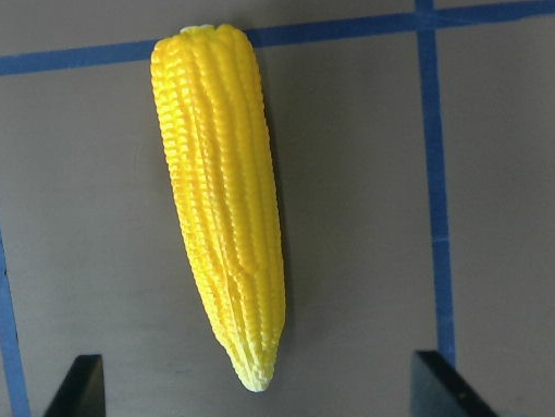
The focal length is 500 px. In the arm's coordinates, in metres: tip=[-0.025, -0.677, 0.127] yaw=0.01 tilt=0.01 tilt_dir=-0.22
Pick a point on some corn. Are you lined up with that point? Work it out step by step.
Corn: at (205, 72)
Going straight down, the gripper lands at: (239, 291)
Offset right in the picture ≈ -0.014 m
Offset up in the picture ≈ 0.099 m
Picture right, in the arm's axes = (cos(yaw), sin(yaw)) = (cos(0.01), sin(0.01)) = (1.000, 0.010)
Picture up, in the arm's axes = (-sin(yaw), cos(yaw)) = (-0.010, 1.000)
Move = offset right × picture right + offset up × picture up = -0.014 × (1.000, 0.010) + 0.099 × (-0.010, 1.000) = (-0.015, 0.099) m
Goal = tip + move = (-0.025, -0.677) + (-0.015, 0.099) = (-0.040, -0.578) m
Length of the move = √((-0.015)² + 0.099²) = 0.100 m
Lined up (within 0.02 m)? 0.100 ≥ 0.02, so no
